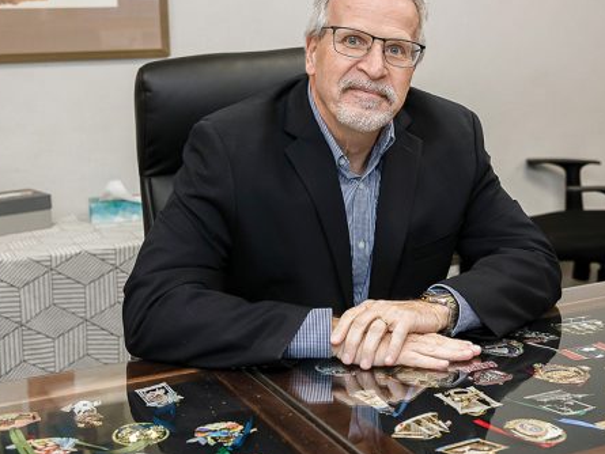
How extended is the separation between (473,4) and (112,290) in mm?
1850

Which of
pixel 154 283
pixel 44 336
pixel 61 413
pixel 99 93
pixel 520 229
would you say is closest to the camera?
pixel 61 413

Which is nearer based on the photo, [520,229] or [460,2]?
[520,229]

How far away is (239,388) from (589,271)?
2.58 meters

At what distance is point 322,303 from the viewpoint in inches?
73.3

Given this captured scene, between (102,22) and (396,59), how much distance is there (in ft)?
5.51

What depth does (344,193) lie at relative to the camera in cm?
188

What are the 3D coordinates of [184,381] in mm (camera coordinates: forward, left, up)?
(1397, 170, -223)

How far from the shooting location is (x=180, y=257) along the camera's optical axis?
1.67m

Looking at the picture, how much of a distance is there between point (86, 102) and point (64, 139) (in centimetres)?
14

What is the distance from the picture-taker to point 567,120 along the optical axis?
397 centimetres

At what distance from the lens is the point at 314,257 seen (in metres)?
1.82

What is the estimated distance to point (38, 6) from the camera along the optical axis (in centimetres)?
313

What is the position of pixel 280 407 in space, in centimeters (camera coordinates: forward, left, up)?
(127, 3, -24)

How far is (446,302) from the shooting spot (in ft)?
5.23

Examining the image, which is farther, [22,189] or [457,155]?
[22,189]

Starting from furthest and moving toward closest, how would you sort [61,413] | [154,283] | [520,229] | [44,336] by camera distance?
[44,336]
[520,229]
[154,283]
[61,413]

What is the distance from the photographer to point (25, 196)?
301 centimetres

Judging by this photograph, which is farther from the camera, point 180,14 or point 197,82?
point 180,14

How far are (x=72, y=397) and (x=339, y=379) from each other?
37 cm

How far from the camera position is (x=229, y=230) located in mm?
1801

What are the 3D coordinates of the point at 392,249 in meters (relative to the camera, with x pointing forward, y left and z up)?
(1.86, -0.18, -0.04)

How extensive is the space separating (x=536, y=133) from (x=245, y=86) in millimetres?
2089
